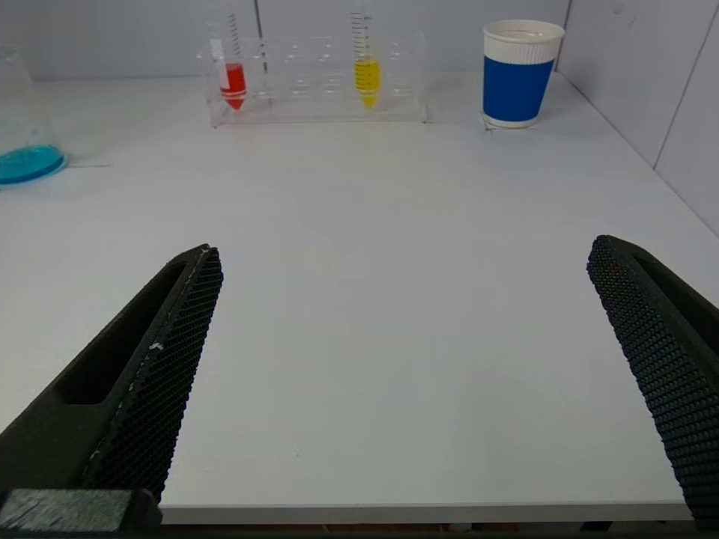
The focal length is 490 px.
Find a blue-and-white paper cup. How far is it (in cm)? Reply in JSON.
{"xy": [522, 42], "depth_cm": 44.9}
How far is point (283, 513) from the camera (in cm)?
21.4
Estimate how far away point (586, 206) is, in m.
0.392
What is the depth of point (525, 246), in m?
0.353
